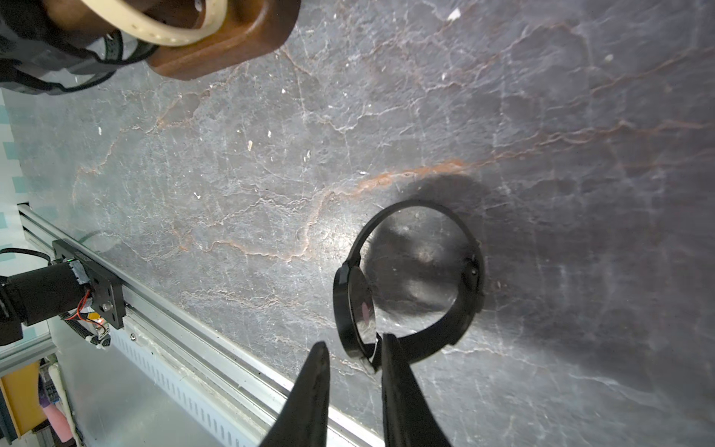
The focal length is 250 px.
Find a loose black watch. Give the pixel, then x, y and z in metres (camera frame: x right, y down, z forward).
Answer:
[471,272], at (0.049, 0.020, 0.112)

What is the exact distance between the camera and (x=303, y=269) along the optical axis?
0.169 meters

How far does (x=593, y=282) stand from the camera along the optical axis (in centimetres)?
10.2

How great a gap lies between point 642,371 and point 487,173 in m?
0.091

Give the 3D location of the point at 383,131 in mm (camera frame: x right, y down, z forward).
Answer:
(12, -43, 125)

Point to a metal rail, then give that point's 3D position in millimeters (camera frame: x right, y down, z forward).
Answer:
(192, 327), at (-171, 99, 259)

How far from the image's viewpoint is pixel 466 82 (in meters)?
0.105

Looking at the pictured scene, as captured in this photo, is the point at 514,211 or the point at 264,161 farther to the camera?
the point at 264,161

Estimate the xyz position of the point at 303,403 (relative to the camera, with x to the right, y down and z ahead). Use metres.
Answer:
(-0.015, 0.046, 0.070)

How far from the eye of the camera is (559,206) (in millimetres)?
101

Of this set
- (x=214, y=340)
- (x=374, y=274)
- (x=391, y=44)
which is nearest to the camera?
(x=391, y=44)

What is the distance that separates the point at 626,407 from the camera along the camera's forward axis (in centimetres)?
10.6

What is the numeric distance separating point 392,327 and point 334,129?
0.355 ft

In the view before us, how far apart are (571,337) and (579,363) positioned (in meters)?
0.011

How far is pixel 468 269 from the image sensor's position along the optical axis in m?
0.115

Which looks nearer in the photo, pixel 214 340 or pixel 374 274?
pixel 374 274

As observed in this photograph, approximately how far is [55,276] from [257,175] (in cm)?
36.8

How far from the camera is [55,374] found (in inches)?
21.92

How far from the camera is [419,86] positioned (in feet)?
0.373
